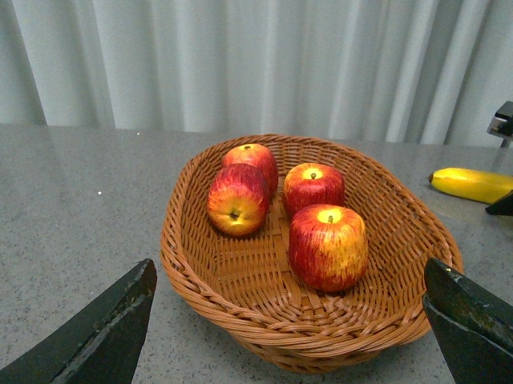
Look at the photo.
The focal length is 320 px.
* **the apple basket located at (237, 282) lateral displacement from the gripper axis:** left by 2.5 centimetres
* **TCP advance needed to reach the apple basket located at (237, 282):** 13.1 centimetres
